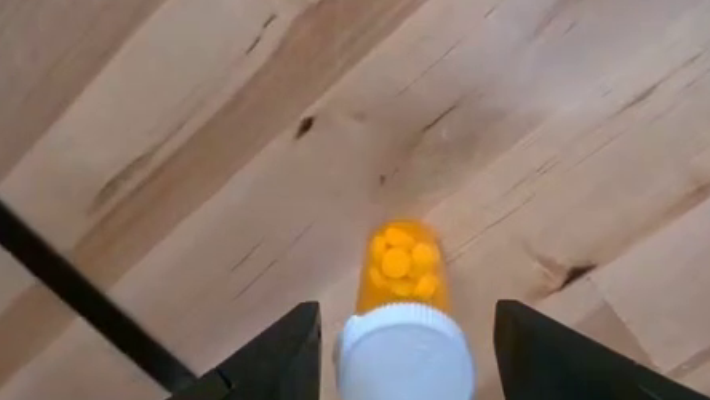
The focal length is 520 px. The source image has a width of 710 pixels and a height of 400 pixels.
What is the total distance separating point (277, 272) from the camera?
0.161 meters

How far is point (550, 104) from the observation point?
141 millimetres

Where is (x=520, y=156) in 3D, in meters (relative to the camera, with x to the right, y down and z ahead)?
(0.047, -0.012, 0.146)

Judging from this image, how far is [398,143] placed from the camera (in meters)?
0.147

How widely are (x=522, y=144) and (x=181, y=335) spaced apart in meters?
0.123

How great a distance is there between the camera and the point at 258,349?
8.0 cm

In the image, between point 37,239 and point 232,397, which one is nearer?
point 232,397

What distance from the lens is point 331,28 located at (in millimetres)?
140

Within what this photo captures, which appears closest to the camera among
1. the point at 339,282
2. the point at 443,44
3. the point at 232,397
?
the point at 232,397

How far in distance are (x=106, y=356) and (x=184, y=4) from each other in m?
0.117

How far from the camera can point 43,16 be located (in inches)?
5.69

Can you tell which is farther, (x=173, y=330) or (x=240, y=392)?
(x=173, y=330)

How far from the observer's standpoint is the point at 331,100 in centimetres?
14.6

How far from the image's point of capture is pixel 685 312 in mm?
155

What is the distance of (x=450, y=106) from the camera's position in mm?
144

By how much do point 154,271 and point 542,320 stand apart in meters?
0.122

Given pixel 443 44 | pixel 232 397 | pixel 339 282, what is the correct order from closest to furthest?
pixel 232 397
pixel 443 44
pixel 339 282

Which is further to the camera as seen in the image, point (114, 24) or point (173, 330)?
point (173, 330)

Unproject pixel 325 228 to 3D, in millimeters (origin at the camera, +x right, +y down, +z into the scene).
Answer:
(-9, 9, 156)

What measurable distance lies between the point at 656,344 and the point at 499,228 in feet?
0.213

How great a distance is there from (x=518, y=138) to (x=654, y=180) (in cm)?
4.1

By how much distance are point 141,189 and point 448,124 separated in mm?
93

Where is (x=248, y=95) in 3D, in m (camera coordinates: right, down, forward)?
(-0.029, -0.029, 0.147)
